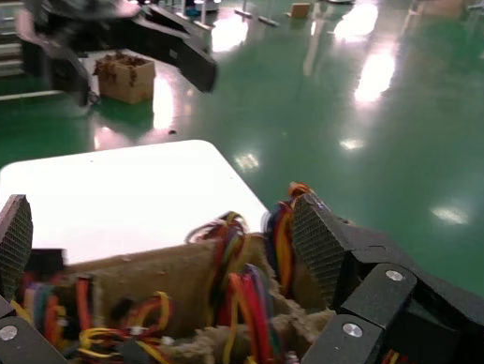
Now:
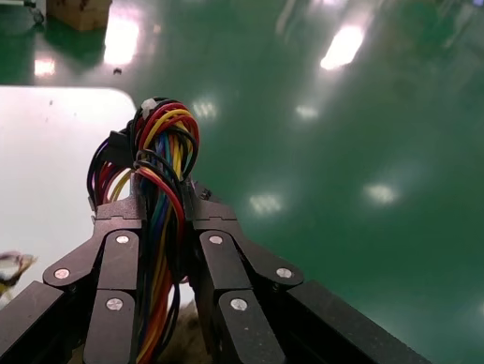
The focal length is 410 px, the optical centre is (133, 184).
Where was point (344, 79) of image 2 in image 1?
[383, 105]
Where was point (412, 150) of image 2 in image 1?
[468, 159]
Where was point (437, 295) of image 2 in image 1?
out of view
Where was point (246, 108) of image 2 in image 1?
[295, 145]
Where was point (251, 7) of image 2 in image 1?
[279, 57]
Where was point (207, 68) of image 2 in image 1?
[251, 116]
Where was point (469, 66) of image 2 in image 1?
out of view
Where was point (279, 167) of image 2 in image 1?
[339, 192]
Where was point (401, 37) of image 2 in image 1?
[431, 58]
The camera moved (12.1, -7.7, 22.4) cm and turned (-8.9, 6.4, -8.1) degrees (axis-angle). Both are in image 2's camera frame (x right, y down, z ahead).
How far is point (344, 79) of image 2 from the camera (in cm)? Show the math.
Match in image 1: (383, 105)
Lens distortion: small
Without the rotation = (383, 105) rotated by (8.9, -6.4, 8.1) degrees = (344, 76)
Shift in y = 76 - 79 = -3 px, too small to triangulate
Depth by eye ≈ 273.6 cm
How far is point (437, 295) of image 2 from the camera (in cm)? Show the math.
Match in image 1: out of view, so can't triangulate
Depth by eye ≈ 154.0 cm
